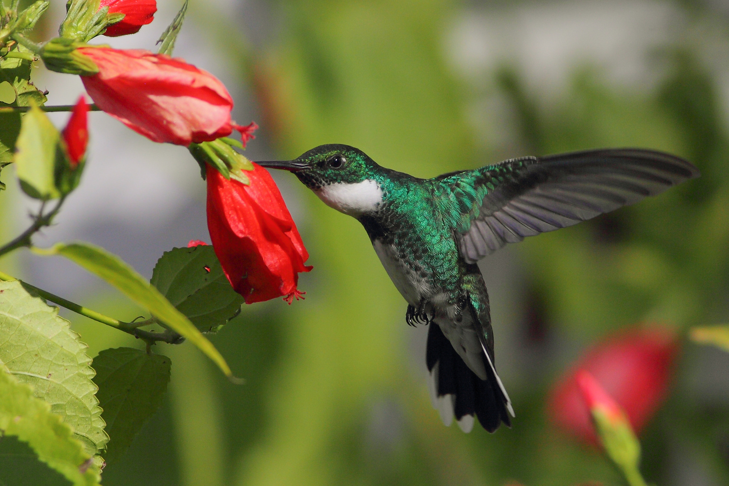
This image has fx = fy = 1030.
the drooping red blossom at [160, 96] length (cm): 4
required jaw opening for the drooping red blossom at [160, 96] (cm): 2
